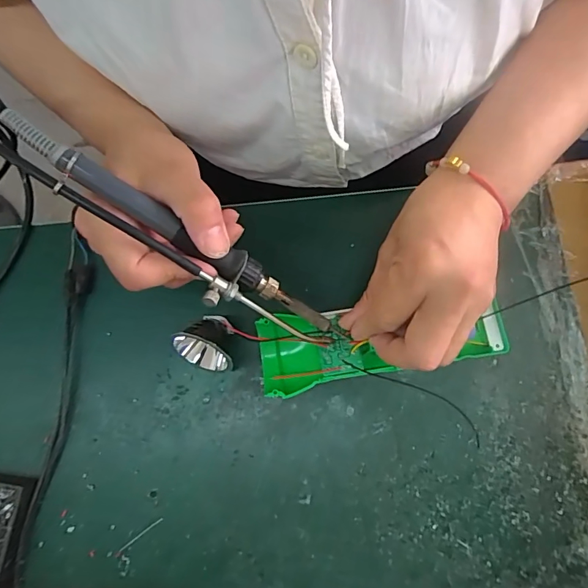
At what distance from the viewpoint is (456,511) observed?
280mm

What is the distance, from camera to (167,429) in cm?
30.1

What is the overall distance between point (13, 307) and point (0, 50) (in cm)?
17.2

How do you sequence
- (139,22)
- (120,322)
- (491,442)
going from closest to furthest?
1. (139,22)
2. (491,442)
3. (120,322)

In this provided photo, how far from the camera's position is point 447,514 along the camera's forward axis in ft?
0.920

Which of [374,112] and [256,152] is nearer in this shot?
[374,112]

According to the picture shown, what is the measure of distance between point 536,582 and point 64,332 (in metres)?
0.342

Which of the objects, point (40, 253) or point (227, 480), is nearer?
point (227, 480)

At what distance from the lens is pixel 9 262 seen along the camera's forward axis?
32.3 cm

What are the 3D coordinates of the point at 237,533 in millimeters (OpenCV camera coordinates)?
(-34, 149, 286)

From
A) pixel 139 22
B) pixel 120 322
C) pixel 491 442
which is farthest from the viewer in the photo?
pixel 120 322

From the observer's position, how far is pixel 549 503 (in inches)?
10.92

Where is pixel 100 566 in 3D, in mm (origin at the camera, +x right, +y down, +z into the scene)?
(-116, 164, 284)

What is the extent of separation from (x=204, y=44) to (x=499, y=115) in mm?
167

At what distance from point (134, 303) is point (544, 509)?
306 millimetres

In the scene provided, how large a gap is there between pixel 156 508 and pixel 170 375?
8.1 cm

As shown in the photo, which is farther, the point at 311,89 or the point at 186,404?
the point at 186,404

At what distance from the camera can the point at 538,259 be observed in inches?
12.05

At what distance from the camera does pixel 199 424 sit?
0.301 meters

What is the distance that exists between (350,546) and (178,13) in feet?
1.032

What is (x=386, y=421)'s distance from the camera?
0.966 feet

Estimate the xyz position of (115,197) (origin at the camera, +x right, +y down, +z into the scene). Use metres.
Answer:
(-0.090, -0.050, 0.226)

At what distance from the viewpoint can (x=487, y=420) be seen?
290 mm
